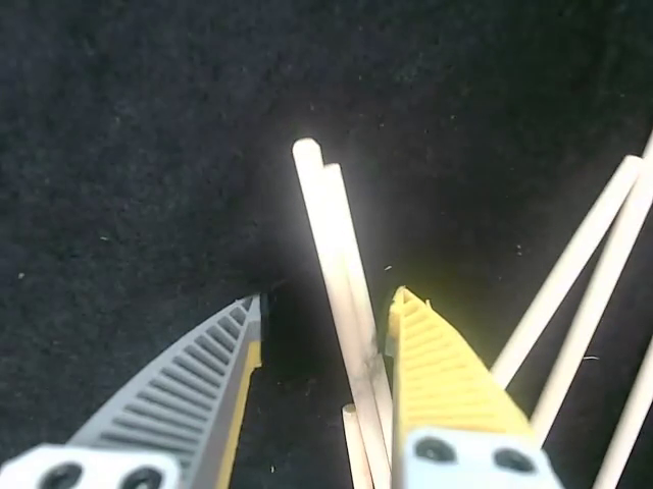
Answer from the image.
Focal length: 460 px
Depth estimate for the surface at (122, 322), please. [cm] 11.7
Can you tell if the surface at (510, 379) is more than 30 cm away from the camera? no
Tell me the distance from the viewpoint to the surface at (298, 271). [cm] 11.6
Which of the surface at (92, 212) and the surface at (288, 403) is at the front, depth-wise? surface at (92, 212)
